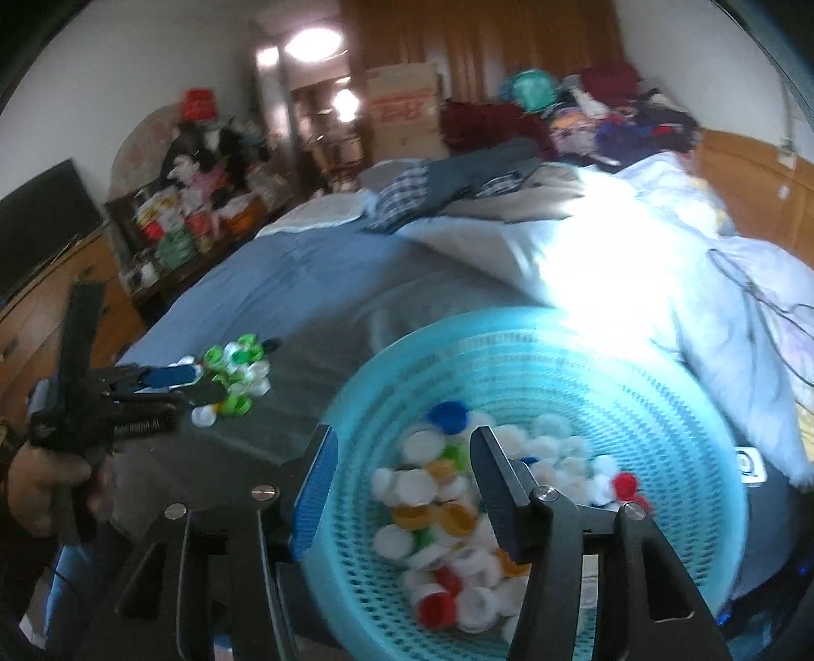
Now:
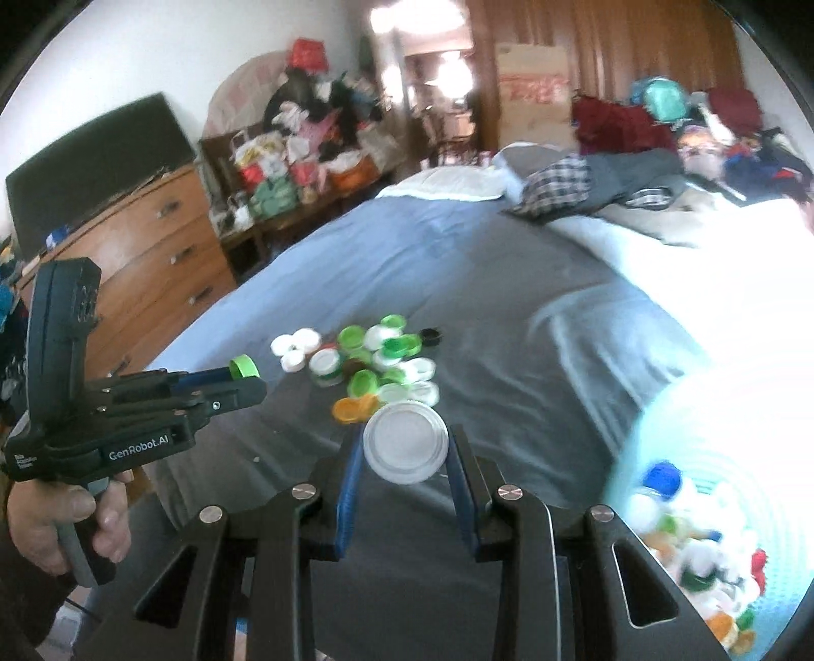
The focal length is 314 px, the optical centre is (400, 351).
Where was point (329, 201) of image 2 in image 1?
[224, 246]
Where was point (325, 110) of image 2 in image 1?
[215, 158]
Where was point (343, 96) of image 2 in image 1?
[231, 143]
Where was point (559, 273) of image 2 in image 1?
[393, 273]
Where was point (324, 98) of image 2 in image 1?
[213, 147]
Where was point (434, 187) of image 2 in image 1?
[303, 220]
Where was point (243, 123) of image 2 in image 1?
[143, 181]
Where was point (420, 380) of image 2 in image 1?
[256, 376]
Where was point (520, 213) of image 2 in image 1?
[374, 228]
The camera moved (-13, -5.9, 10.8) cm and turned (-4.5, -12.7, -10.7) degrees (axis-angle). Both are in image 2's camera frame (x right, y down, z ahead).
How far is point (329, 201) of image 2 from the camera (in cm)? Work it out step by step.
Same point in image 1: (224, 246)
Lens distortion: too large to triangulate
Depth by eye ≈ 140.4 cm
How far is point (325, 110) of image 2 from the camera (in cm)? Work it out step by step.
Same point in image 1: (215, 158)
Lens distortion: too large to triangulate
Depth by eye ≈ 130.0 cm
